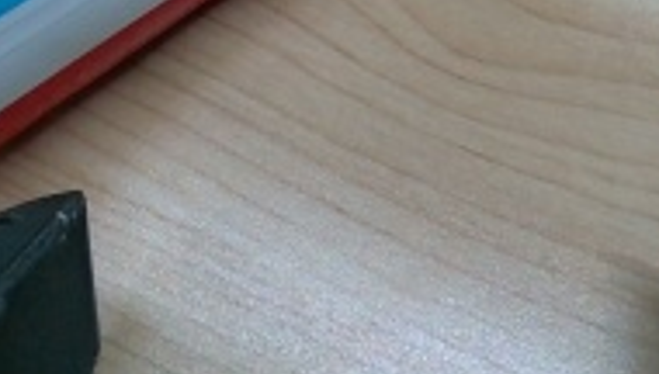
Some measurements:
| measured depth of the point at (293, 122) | 12.1 cm |
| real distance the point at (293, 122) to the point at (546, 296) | 4.7 cm |
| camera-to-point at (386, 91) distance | 12.4 cm |
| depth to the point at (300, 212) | 11.4 cm |
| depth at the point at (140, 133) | 12.1 cm |
